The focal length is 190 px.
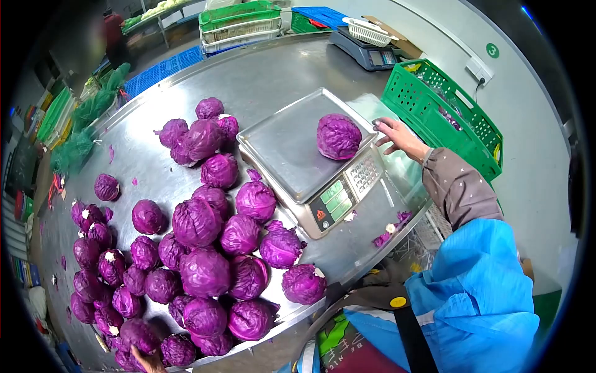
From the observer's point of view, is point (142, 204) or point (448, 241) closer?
point (448, 241)

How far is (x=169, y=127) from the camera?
0.494 m

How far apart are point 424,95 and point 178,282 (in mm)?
1019

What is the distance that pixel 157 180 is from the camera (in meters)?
0.526

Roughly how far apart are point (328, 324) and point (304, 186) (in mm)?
300

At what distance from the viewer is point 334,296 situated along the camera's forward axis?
1.263ft

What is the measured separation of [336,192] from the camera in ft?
1.627

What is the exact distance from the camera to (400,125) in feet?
1.136

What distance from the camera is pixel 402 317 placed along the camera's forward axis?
17.0 centimetres

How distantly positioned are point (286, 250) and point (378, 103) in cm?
72.2

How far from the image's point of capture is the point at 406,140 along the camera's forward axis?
1.056ft

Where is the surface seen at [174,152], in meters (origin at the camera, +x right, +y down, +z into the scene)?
(-0.344, -0.112, 0.473)

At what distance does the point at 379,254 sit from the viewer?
1.575 ft

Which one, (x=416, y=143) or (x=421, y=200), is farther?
(x=421, y=200)

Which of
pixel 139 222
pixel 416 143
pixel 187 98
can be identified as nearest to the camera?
pixel 416 143

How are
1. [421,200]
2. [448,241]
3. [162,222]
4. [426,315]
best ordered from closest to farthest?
1. [426,315]
2. [448,241]
3. [162,222]
4. [421,200]

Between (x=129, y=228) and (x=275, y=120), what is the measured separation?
1.981 feet

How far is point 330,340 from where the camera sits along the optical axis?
216mm

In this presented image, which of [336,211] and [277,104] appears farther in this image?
[277,104]

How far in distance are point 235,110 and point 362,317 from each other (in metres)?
0.705

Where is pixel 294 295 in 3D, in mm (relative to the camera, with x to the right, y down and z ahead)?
(5, 228, 374)

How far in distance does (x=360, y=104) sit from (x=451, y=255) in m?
0.697

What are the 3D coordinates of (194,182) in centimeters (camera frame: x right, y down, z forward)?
(-30.5, -2.6, 53.9)
